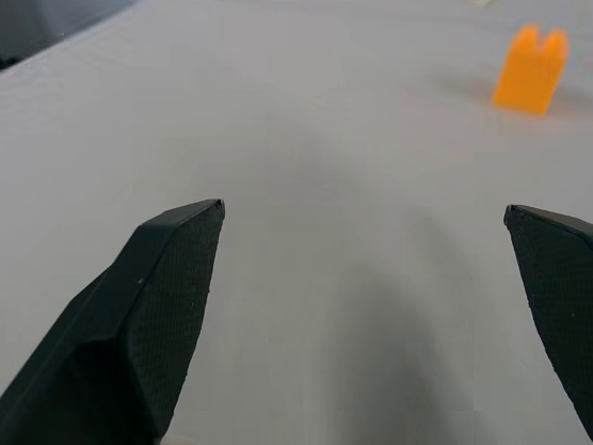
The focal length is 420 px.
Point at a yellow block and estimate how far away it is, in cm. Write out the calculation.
Location: (534, 63)
Edges: (519, 110), (543, 39)
Apparent span = sqrt((543 - 519)^2 + (110 - 39)^2) = 75 px
Actual span ≈ 4.1 cm
Depth = focal length * actual span / apparent span = 420 * 4.1 / 75 = 23.0 cm
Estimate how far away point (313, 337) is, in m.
0.123
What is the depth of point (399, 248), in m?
0.151
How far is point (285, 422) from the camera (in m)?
0.104
